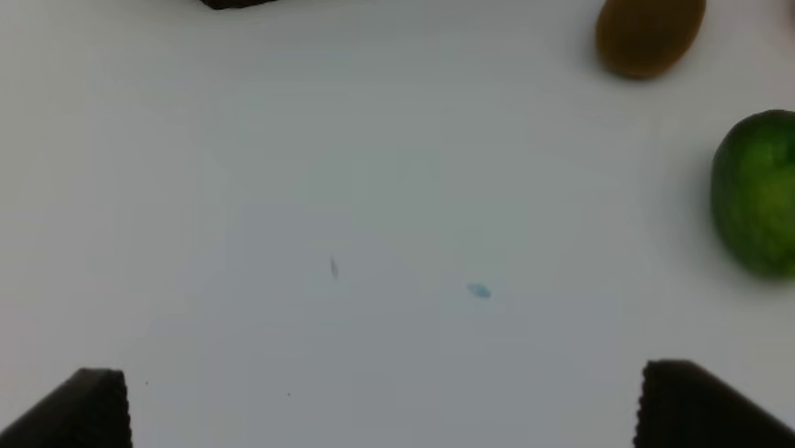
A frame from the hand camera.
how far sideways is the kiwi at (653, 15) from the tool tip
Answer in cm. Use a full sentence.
The TCP must translate sideways to align with the kiwi at (653, 15), by 16 cm to the right.
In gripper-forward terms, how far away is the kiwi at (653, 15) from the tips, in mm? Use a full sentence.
The fingertips would draw even with the kiwi at (653, 15) after a forward move of 361 mm.
